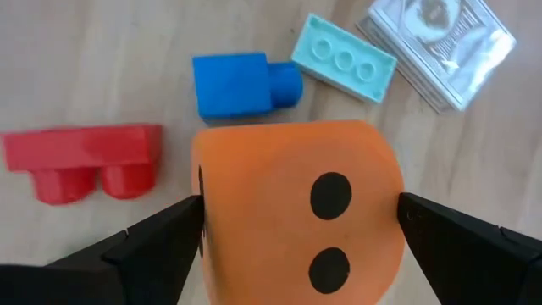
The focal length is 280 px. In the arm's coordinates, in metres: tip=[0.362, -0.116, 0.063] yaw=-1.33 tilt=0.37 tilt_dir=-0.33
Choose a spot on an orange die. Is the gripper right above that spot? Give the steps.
Orange die: pixel (295, 211)
Spot straight below the gripper: (298, 202)
Gap right in the picture ≈ -0.004 m
Gap up in the picture ≈ -0.001 m
Picture right, in the arm's axes = (cos(yaw), sin(yaw)) = (cos(-1.33), sin(-1.33)) = (0.238, -0.971)
Picture up, in the arm's axes = (-sin(yaw), cos(yaw)) = (0.971, 0.238)
Move = gap right × picture right + gap up × picture up = -0.004 × (0.238, -0.971) + (-0.001) × (0.971, 0.238) = (-0.002, 0.004) m
Target = tip + move = (0.362, -0.116) + (-0.002, 0.004) = (0.360, -0.112) m
Distance to move = √((-0.002)² + 0.004²) = 0.004 m
Lined up (within 0.02 m)? 0.004 < 0.02, so yes
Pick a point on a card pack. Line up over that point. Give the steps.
Card pack: pixel (440, 47)
Spot straight below the gripper: (298, 202)
Gap right in the picture ≈ 0.111 m
Gap up in the picture ≈ 0.086 m
Picture right, in the arm's axes = (cos(yaw), sin(yaw)) = (cos(-1.33), sin(-1.33)) = (0.238, -0.971)
Picture up, in the arm's axes = (-sin(yaw), cos(yaw)) = (0.971, 0.238)
Move = gap right × picture right + gap up × picture up = 0.111 × (0.238, -0.971) + 0.086 × (0.971, 0.238) = (0.110, -0.087) m
Target = tip + move = (0.362, -0.116) + (0.110, -0.087) = (0.472, -0.203) m
Distance to move = √(0.110² + (-0.087)²) = 0.140 m
Lined up to begin with (within 0.02 m)? 0.140 ≥ 0.02, so no
